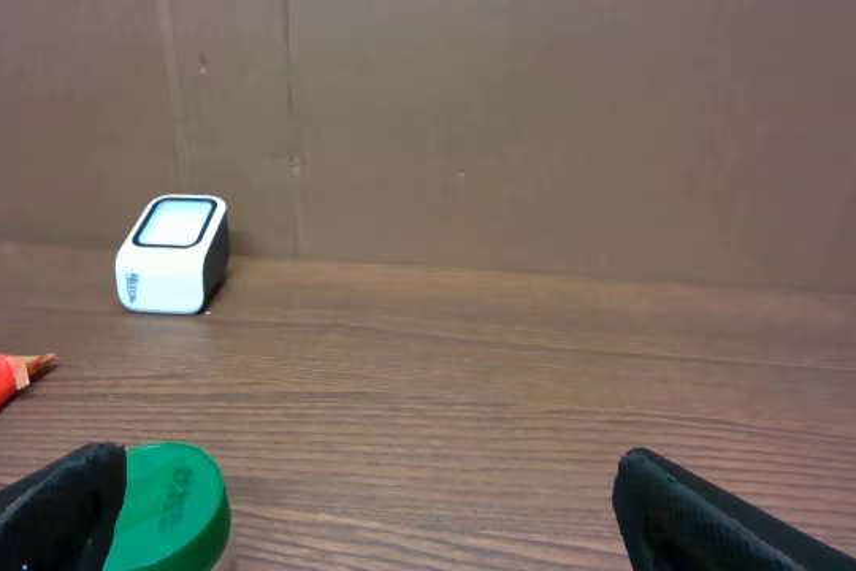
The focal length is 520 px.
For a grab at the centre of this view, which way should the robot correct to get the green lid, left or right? left
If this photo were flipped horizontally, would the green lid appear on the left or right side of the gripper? right
